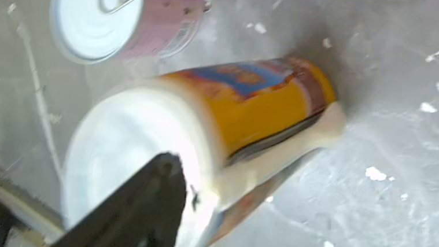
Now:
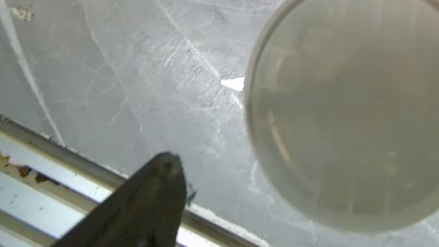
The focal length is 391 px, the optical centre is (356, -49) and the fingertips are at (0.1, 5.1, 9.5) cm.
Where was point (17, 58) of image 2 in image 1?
[51, 153]
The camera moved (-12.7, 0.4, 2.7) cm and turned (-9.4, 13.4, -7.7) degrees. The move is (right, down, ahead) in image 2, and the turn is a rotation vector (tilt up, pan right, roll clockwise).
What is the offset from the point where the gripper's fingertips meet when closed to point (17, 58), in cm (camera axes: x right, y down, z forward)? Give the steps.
Same point in image 1: (51, 153)
Lens distortion: small
Corrected for the turn = (51, 153) rotated by (9.4, -13.4, 7.7) degrees = (-128, 62)
Parallax in x = -128 − 17 = -145 px
Pixels from centre = -128 − 356 = -484 px
Depth = (focal length × move right − pixels from centre × move ahead) ÷ parallax = (391 × (-12.7) − (-484) × 2.7) ÷ (-145) = (-4965.7 − (-1306.8)) ÷ (-145) = -3658.9 ÷ (-145) = 25.2 cm
Right of the camera ≈ -22.0 cm
Down from the camera ≈ 6.4 cm
Offset = (right, down, depth) − fingertips = (-22.0, 6.4, 25.2) − (0.1, 5.1, 9.5) = (-22.1, 1.3, 15.7) cm
Between the fingers? no
